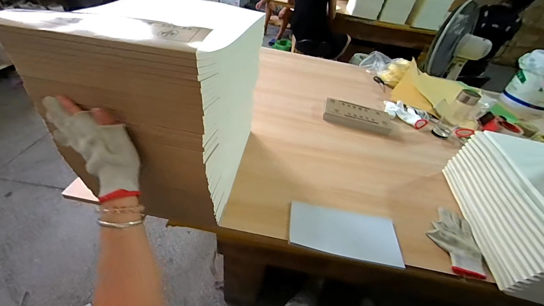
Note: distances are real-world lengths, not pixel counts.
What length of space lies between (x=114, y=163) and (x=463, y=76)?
8.605 feet

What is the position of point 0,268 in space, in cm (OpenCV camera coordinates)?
(-125.2, 53.4, 108.0)

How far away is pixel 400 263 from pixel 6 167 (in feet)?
6.770

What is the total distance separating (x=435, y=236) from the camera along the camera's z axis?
58.4 cm

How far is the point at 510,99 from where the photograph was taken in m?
1.272

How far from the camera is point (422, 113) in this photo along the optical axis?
3.387 feet

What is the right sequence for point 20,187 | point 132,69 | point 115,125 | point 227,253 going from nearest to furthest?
point 132,69 < point 115,125 < point 227,253 < point 20,187

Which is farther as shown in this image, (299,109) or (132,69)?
(299,109)

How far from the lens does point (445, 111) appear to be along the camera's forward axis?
1.042 metres

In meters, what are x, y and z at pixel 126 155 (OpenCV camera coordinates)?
(-0.202, 0.004, 0.325)

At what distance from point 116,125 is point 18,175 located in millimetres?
1668

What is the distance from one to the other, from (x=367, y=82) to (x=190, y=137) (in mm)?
1118

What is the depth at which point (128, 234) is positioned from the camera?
1.094ft

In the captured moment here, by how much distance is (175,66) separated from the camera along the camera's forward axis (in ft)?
0.907

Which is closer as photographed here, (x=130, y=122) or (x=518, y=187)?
(x=130, y=122)

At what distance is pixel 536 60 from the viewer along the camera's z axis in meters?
1.147

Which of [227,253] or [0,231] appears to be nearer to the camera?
[227,253]

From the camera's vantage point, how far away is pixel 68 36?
274mm

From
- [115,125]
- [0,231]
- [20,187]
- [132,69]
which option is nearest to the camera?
[132,69]

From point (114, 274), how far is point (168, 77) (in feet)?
0.891

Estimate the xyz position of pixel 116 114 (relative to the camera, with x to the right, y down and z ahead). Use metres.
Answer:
(-0.225, -0.056, 0.338)

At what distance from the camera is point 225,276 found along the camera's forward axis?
36.36 inches

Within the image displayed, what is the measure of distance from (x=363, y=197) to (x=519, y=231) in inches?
12.60
